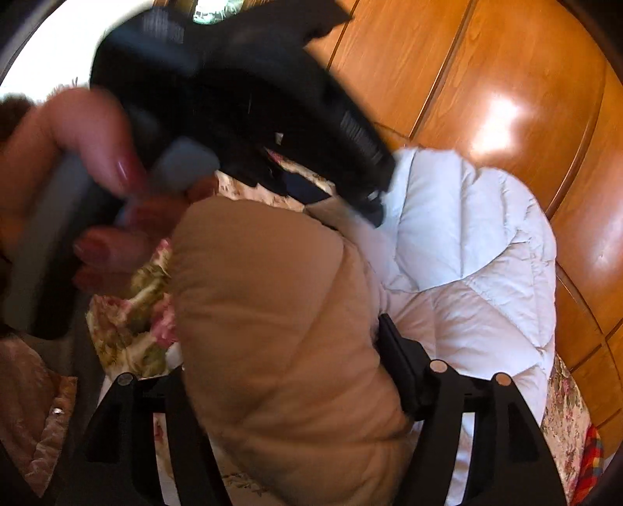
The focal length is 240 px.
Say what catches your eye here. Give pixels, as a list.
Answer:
- quilted brown sleeve [31,409]

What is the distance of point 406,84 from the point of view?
1.534 ft

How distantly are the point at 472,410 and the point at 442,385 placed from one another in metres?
0.02

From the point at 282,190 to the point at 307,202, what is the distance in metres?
0.02

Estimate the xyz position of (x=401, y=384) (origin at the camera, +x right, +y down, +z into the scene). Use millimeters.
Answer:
(33, 44, 74)

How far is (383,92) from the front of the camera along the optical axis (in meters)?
0.52

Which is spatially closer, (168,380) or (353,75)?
(168,380)

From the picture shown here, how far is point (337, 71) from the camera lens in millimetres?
587

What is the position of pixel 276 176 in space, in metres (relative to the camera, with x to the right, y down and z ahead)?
(-0.021, -0.054, 0.147)

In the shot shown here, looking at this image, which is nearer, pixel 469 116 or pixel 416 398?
pixel 416 398

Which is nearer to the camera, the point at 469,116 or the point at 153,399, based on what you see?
the point at 153,399

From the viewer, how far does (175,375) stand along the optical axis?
0.07 m

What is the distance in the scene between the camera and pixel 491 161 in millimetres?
393

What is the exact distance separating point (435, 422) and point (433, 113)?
63.3 cm

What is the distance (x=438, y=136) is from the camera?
1.533 ft

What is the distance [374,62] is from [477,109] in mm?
323

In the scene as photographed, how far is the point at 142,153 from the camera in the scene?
5.1cm

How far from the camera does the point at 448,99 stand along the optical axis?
40.9 cm
